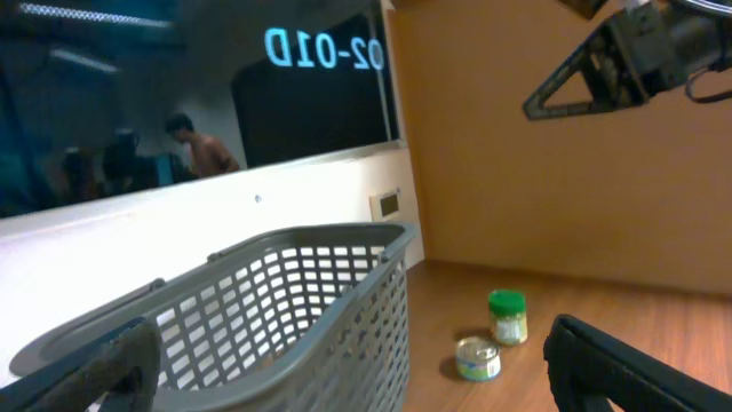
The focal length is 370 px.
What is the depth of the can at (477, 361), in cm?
66.6
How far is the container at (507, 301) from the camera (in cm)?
68.1
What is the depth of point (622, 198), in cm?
84.1
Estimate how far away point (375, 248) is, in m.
0.66
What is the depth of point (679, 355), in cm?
60.3
